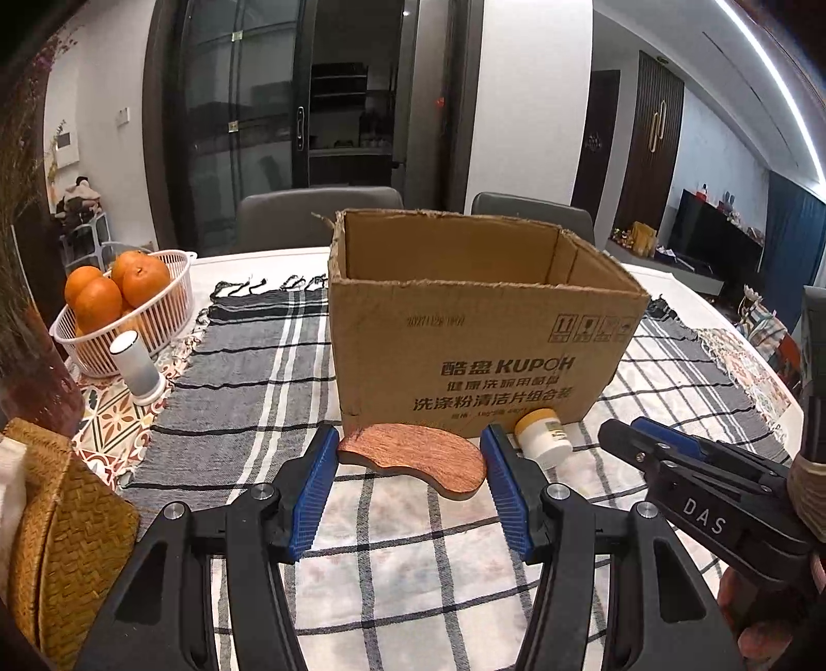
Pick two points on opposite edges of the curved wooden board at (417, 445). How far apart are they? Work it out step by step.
Real size ≈ 1.9 cm
Edge pixels: (407, 475), (424, 426)
Size in the image = √((424 - 407)² + (475 - 426)²) = 52 px
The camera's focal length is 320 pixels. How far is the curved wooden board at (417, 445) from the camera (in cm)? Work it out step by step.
Depth = focal length × real size / size in the image = 320 × 1.9 / 52 = 11.7 cm
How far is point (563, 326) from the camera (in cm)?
19.2
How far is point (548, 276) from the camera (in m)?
0.330
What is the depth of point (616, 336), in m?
0.206
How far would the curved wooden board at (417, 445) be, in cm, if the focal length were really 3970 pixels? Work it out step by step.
Depth = focal length × real size / size in the image = 3970 × 1.9 / 52 = 145.1 cm
